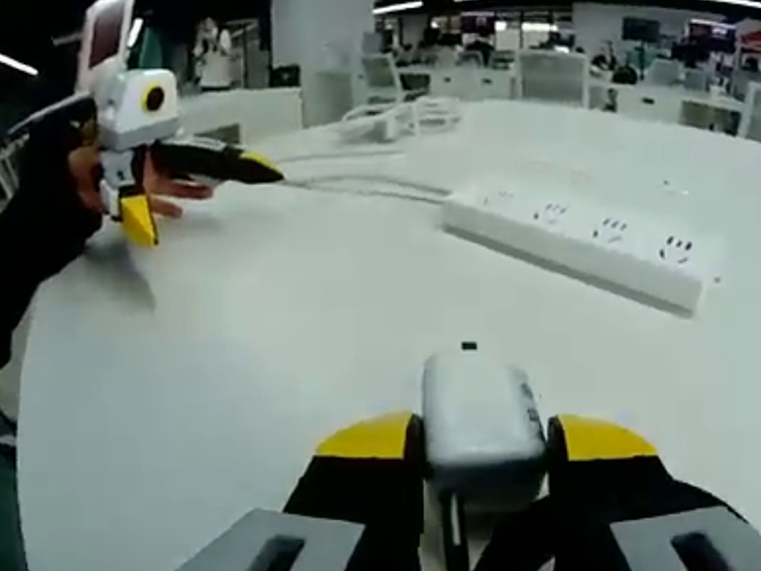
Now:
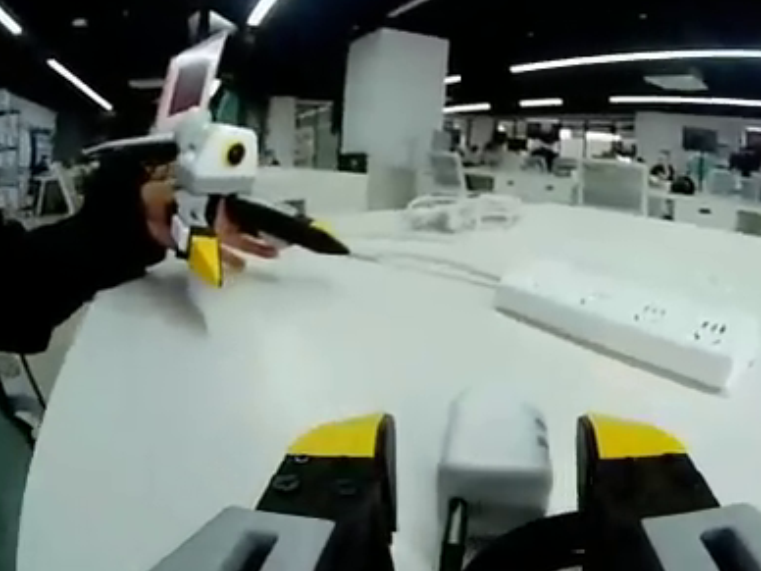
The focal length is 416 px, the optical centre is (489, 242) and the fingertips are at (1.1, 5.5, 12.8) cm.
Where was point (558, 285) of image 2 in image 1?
[508, 200]
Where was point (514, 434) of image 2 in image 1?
[502, 417]
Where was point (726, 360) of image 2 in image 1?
[695, 281]
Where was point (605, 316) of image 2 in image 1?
[562, 233]
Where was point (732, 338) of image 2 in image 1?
[699, 256]
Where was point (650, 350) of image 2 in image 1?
[612, 268]
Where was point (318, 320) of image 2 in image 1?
[263, 264]
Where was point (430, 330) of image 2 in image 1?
[379, 262]
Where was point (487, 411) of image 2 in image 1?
[467, 390]
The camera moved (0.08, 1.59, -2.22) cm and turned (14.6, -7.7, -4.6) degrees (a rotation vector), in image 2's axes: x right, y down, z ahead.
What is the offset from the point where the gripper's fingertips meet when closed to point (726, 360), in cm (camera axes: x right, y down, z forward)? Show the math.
Same point in image 1: (695, 281)
Lens distortion: too large to triangulate
Depth by eye ~ 21.2 cm
Right of the camera ~ 14.2 cm
Down from the camera ~ 7.0 cm
From the fingertips = (right, down, depth) - fingertips = (14.2, 7.0, 21.2) - (1.1, 5.5, 12.8) = (13.1, 1.5, 8.4) cm
Between the fingers? no
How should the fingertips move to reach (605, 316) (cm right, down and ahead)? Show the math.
Same point in image 1: (562, 233)
Lens distortion: too large to triangulate
Depth by eye ~ 28.8 cm
Right of the camera ~ 8.3 cm
Down from the camera ~ 5.4 cm
From the fingertips = (right, down, depth) - fingertips = (8.3, 5.4, 28.8) - (1.1, 5.5, 12.8) = (7.2, -0.1, 16.0) cm
Between the fingers? no
